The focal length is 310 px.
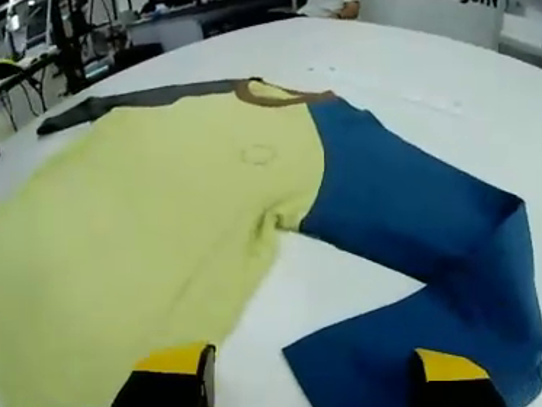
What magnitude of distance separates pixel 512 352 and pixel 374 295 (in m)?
0.083

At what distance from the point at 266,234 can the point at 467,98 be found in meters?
0.363

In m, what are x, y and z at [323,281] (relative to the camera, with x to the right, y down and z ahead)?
(0.029, 0.044, 0.166)

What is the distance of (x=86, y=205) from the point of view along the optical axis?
24.1 centimetres

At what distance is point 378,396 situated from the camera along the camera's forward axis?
10.9 cm

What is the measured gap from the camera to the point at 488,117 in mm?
307

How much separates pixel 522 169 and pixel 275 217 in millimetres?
243

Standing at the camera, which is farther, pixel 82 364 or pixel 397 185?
pixel 397 185

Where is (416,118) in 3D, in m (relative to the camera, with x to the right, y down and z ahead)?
(0.159, -0.096, 0.305)

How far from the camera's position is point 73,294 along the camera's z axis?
170 millimetres

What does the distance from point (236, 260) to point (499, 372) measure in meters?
0.155

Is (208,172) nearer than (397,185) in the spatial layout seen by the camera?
No

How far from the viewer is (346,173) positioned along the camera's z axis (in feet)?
0.751

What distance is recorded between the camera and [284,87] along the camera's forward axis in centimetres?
39.6

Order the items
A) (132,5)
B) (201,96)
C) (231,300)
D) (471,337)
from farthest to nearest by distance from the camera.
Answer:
(132,5), (201,96), (231,300), (471,337)

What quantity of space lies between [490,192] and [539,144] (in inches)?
6.88

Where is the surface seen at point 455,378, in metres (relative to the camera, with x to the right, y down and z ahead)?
(0.056, 0.055, 0.071)

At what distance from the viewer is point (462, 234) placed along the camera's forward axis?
16.7 cm

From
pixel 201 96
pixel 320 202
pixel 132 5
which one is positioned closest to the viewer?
pixel 320 202

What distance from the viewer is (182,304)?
15.9 centimetres

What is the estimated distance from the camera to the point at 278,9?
7.105 feet

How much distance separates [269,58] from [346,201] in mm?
421
